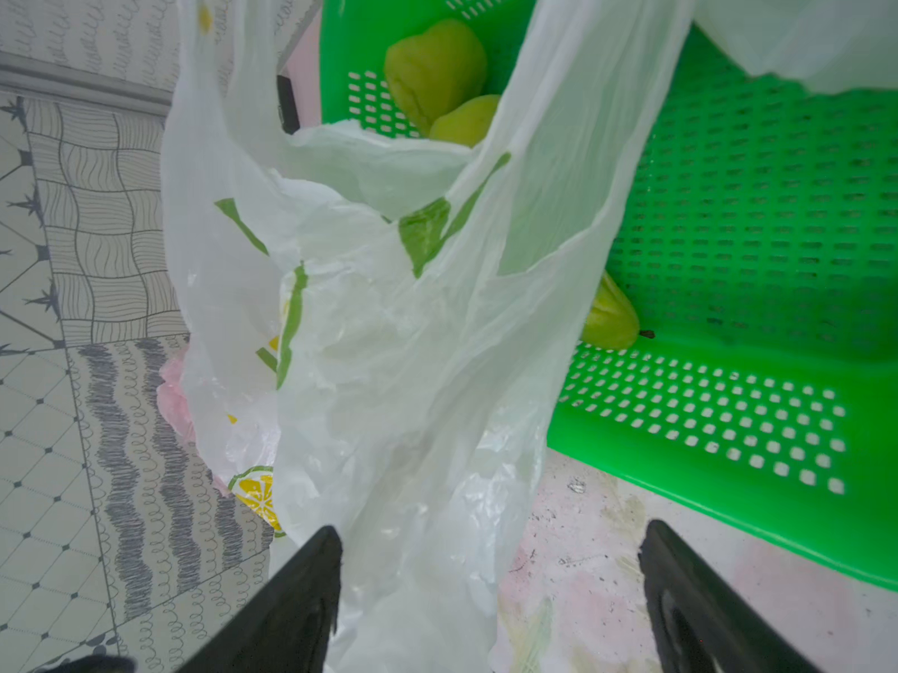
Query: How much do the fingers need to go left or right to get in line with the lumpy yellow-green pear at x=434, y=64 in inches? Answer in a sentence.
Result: The sideways correction needed to align the end effector with the lumpy yellow-green pear at x=434, y=64 is 1.4 inches left.
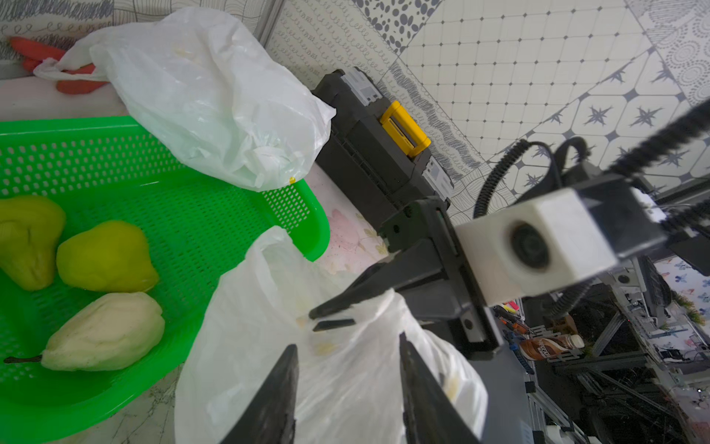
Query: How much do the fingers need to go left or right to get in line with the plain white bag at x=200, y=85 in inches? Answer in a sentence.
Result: The sideways correction needed to align the end effector with the plain white bag at x=200, y=85 is 8.5 inches left.
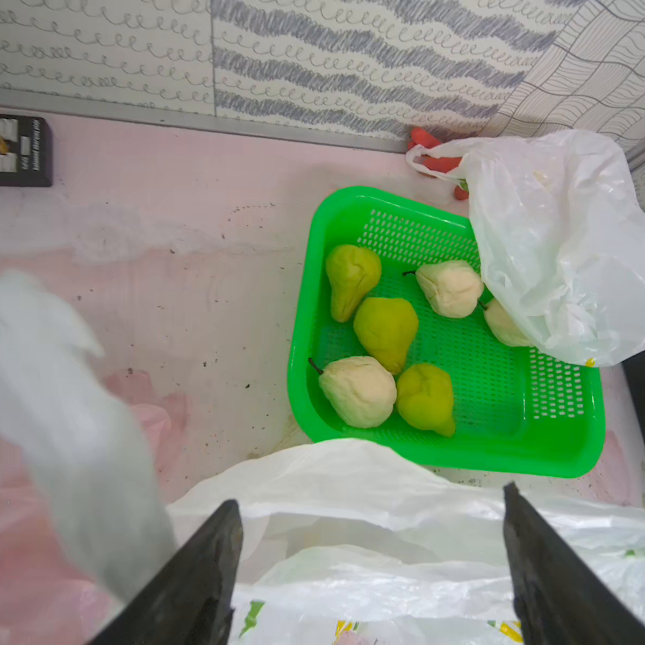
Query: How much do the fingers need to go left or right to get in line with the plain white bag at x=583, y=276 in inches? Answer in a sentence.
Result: The sideways correction needed to align the end effector with the plain white bag at x=583, y=276 is 9.7 inches right.
